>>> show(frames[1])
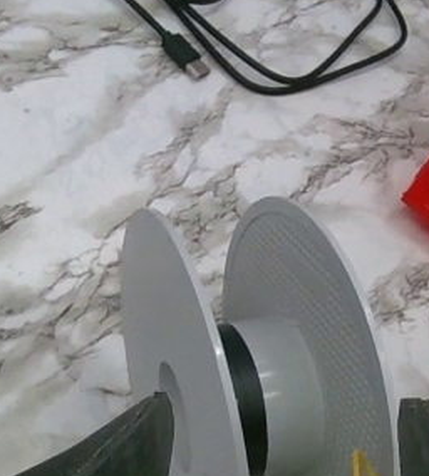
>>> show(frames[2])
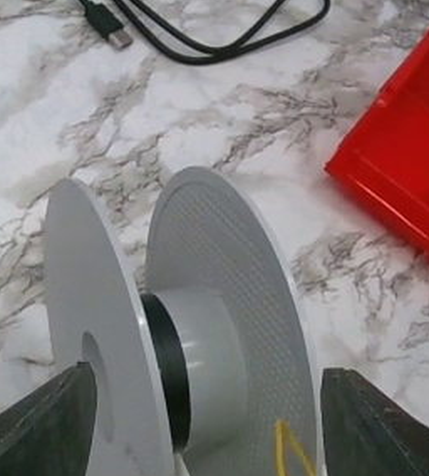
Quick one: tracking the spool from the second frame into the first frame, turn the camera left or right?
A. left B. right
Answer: B
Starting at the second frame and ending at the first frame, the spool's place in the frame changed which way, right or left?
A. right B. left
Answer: A
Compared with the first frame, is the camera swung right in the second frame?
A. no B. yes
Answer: B
